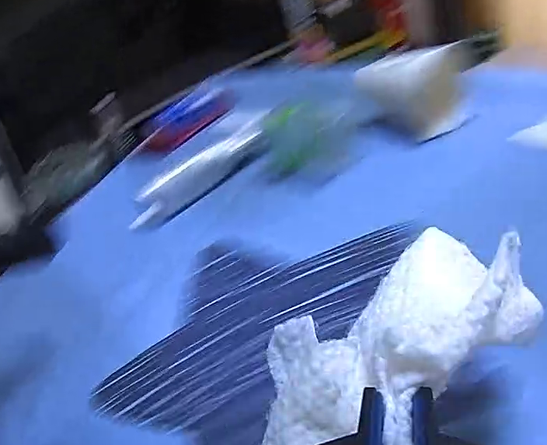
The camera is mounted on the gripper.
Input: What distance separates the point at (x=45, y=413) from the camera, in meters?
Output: 0.258
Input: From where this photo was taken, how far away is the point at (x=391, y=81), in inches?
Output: 15.4
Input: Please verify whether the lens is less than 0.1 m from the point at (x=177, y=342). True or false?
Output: false
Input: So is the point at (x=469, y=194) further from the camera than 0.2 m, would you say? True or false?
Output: true
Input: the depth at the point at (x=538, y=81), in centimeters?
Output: 39.0
